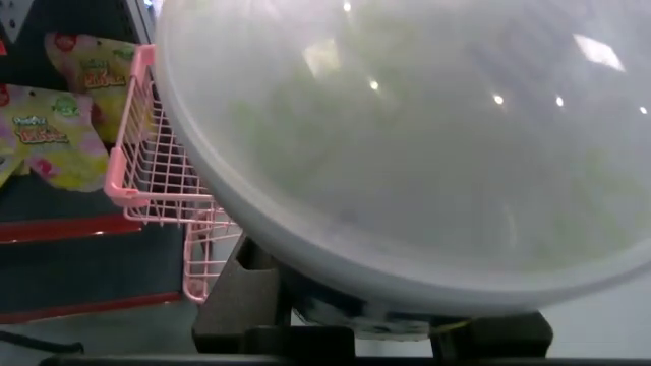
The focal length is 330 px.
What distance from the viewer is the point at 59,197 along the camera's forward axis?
0.63 m

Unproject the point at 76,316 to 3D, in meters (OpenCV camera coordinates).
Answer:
(-0.698, 0.367, 0.948)

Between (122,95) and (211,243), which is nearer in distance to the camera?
(122,95)

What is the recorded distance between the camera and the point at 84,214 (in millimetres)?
622

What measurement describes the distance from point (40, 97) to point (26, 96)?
0.02 meters

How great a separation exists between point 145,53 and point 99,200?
0.955 ft

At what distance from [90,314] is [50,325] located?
3.70 inches

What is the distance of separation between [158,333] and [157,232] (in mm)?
292

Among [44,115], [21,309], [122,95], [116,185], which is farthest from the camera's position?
[21,309]

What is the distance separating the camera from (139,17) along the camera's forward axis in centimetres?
58.3

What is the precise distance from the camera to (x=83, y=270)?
0.93m

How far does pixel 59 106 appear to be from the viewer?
1.697ft

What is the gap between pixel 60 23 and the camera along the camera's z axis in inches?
22.49

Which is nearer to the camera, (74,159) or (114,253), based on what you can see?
(74,159)

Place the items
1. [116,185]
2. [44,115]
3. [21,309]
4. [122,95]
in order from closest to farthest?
[116,185]
[44,115]
[122,95]
[21,309]

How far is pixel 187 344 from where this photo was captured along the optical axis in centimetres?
97.4

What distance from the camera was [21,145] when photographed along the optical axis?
0.55 m

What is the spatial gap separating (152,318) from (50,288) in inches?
10.58

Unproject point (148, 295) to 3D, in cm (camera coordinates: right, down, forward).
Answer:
(-48.9, 30.3, 93.2)

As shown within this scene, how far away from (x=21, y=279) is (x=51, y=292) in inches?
3.35

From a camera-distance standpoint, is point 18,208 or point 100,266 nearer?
point 18,208

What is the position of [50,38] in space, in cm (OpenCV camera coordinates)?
(-47.1, -25.7, 57.6)

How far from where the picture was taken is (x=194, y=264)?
3.318ft
